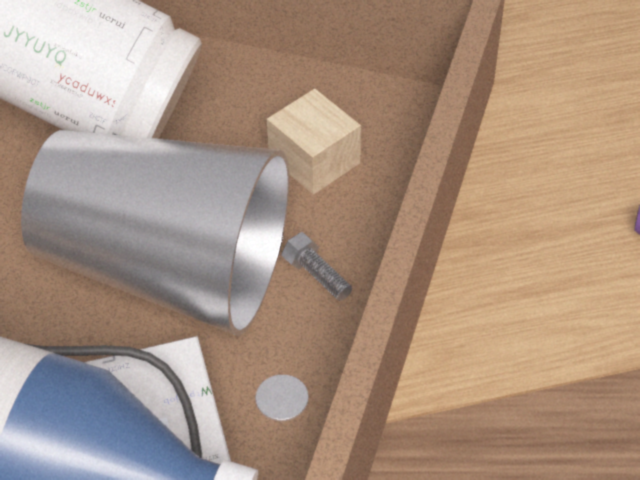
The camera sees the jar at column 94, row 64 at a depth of 25.2 inches.
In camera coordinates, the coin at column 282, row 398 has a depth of 24.7 inches.
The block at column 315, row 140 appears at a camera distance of 27.2 inches.
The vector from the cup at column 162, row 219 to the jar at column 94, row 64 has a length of 3.6 inches.
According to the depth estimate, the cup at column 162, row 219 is 23.6 inches from the camera.
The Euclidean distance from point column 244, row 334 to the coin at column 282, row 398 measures 1.7 inches.
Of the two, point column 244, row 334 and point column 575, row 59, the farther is point column 575, row 59.
